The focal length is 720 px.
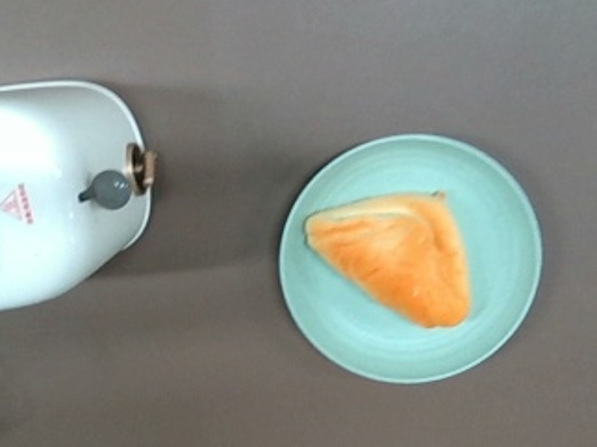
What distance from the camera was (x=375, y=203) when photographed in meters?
0.551

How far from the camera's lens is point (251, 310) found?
595mm

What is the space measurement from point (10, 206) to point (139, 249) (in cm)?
17.9

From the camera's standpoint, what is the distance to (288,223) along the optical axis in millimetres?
557

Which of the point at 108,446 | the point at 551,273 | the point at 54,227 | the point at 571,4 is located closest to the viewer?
the point at 54,227

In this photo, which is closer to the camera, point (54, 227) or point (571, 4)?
point (54, 227)

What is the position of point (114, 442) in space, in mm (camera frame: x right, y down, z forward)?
(-166, 197, 630)

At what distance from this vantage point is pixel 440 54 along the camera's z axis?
0.540 meters

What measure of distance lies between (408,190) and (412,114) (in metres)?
0.058

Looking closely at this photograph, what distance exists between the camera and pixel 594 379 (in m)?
0.587

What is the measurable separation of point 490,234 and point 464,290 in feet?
0.158

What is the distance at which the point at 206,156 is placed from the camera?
56.9 cm

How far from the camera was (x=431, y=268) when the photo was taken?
53.5 centimetres

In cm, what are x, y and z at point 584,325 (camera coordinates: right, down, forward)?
(23.4, 8.4, 57.7)

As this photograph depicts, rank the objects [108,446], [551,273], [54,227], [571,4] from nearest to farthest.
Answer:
[54,227], [571,4], [551,273], [108,446]

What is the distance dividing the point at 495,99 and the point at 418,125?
0.061 meters

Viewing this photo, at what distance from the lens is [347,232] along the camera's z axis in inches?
21.22

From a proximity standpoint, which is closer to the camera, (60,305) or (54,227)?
(54,227)

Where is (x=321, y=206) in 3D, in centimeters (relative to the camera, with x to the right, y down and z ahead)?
(1.8, -1.2, 56.3)

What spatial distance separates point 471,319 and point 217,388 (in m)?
0.223

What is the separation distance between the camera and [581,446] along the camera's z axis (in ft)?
1.971

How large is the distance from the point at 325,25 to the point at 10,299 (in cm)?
29.6
